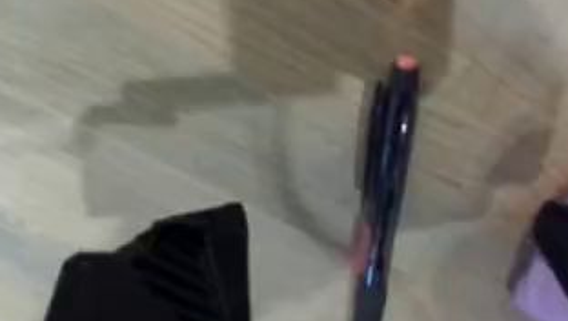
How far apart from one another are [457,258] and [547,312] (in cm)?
4.4

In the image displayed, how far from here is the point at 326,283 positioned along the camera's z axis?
0.285 metres

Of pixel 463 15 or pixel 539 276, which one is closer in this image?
pixel 463 15

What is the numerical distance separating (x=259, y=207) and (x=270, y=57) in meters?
0.060

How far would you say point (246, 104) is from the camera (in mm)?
241

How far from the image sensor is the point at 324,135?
9.99 inches

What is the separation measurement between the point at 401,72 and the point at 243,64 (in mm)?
57

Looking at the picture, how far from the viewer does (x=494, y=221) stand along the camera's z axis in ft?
0.950

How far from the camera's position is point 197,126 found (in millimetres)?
240

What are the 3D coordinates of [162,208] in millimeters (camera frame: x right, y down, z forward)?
(-47, 19, 252)

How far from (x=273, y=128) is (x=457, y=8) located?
0.079 meters

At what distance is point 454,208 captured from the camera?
0.282 m

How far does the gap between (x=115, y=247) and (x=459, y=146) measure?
14.2 centimetres

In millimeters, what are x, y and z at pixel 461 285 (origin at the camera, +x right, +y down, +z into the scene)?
(79, 56, 302)

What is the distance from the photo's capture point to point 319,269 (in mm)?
281

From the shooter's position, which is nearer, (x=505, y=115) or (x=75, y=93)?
(x=75, y=93)

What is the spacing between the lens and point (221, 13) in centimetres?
22.5

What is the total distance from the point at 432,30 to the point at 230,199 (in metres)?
0.098

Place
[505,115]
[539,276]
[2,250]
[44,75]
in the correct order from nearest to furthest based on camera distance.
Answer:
[44,75] → [2,250] → [505,115] → [539,276]

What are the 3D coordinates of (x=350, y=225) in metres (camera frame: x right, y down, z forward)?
(0.027, 0.027, 0.274)

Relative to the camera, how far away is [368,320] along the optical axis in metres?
0.288

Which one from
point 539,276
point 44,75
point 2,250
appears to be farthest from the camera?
point 539,276

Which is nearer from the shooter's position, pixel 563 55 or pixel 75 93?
pixel 75 93
